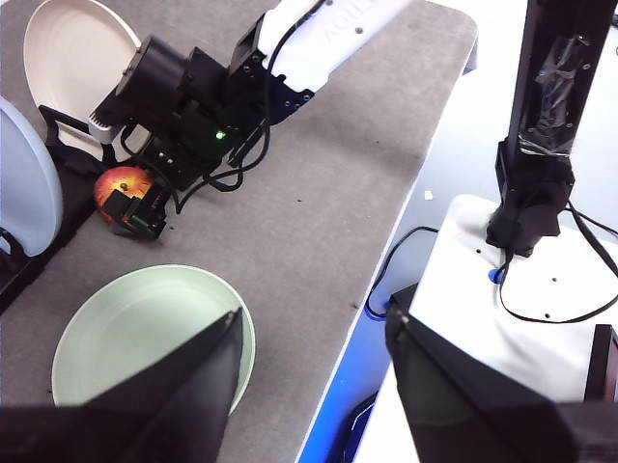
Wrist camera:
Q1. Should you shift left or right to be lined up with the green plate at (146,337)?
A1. Going by the photo, left.

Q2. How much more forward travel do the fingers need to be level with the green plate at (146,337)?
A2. 30.7 centimetres or so.

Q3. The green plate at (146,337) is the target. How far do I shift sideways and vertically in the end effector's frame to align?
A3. It's 18.7 centimetres to the left and 20.6 centimetres down.

